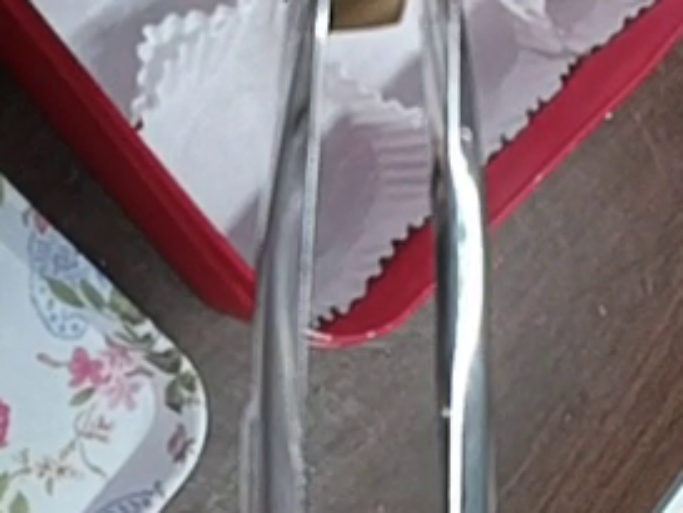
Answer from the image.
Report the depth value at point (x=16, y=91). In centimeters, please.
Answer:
Roughly 19.3 cm.
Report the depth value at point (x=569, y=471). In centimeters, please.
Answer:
Roughly 26.2 cm.
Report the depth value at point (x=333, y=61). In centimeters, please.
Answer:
Roughly 19.7 cm.
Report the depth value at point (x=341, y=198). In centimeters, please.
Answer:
Roughly 21.6 cm.
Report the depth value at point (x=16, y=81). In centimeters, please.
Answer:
Roughly 19.2 cm.
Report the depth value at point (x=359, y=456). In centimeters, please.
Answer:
Roughly 23.2 cm.
